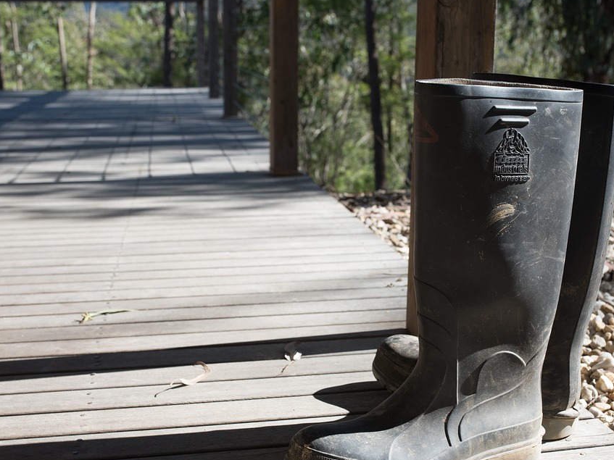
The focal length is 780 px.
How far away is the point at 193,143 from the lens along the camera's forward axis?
5.60 metres

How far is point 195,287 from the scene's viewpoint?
93.6 inches

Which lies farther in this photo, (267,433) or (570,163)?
(267,433)

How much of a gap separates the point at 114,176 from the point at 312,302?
2.39m

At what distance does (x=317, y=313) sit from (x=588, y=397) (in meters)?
0.74

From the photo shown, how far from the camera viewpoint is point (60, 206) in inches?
141

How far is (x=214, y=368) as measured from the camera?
5.84ft

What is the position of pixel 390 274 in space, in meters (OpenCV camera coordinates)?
(0.27, 0.15, 2.52)

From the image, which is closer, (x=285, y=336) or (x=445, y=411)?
(x=445, y=411)

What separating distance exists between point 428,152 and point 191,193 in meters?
2.77

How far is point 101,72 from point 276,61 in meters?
24.4

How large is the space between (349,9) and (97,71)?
56.7ft

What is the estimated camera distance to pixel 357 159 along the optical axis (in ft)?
52.6

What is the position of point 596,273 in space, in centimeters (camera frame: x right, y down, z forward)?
(50, 8, 133)

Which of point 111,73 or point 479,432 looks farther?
point 111,73

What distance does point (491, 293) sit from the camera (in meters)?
1.20

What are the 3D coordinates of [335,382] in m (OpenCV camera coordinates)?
(0.06, 0.33, 1.69)

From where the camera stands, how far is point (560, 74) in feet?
31.5

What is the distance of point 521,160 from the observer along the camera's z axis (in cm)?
115

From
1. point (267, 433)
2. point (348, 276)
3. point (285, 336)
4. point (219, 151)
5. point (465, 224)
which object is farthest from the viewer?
point (219, 151)

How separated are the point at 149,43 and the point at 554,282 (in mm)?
21523

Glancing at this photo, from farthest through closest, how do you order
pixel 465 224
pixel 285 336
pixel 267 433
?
pixel 285 336 → pixel 267 433 → pixel 465 224

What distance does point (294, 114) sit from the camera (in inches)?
169
